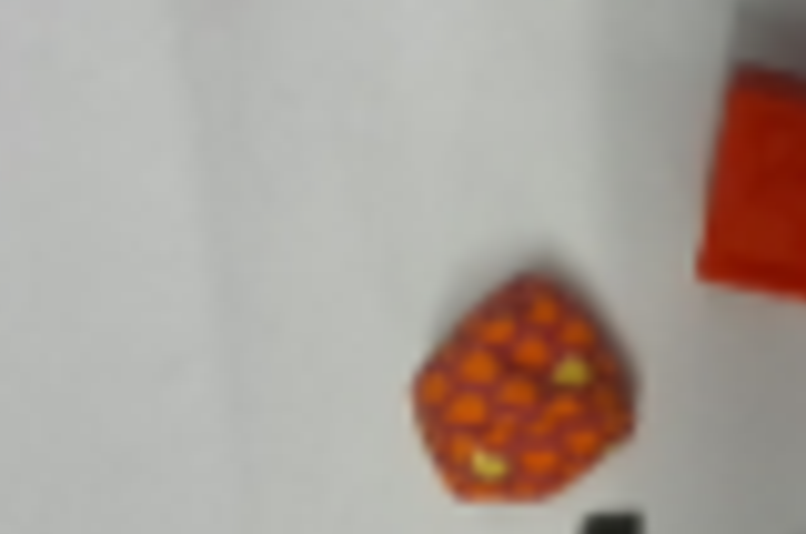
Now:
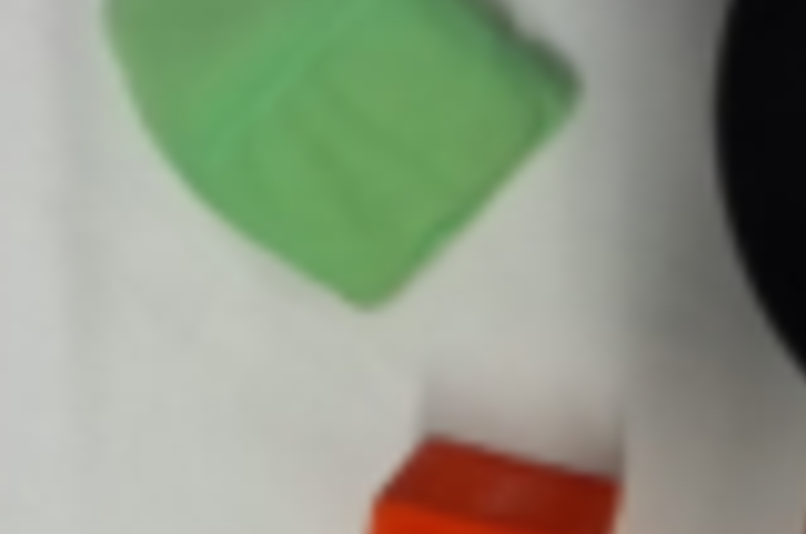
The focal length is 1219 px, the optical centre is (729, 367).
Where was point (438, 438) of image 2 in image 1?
[747, 65]
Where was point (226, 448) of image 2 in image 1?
[562, 85]
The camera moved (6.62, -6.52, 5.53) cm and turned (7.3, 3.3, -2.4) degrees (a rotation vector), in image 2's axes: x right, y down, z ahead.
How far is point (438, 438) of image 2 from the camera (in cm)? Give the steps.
Same point in image 1: (747, 65)
Lens distortion: small
Corrected for the turn = (747, 65) rotated by (-7.3, -3.3, 2.4) degrees = (686, 225)
Parallax in x = 686 - 438 = 248 px
Pixels from centre = 686 - 729 = -43 px
Depth = (focal length * move right - pixels from centre * move ahead) / parallax = (1219 * 6.62 - (-43) * 5.53) / 248 = (8069.78 - (-237.79)) / 248 = 8307.57 / 248 = 33.5 cm
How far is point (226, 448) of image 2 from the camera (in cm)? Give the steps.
Same point in image 1: (562, 85)
Lens distortion: small
Corrected for the turn = (562, 85) rotated by (-7.3, -3.3, 2.4) degrees = (503, 235)
Parallax in x = 503 - 226 = 277 px
Pixels from centre = 503 - 729 = -226 px
Depth = (focal length * move right - pixels from centre * move ahead) / parallax = (1219 * 6.62 - (-226) * 5.53) / 277 = (8069.78 - (-1249.78)) / 277 = 9319.56 / 277 = 33.6 cm
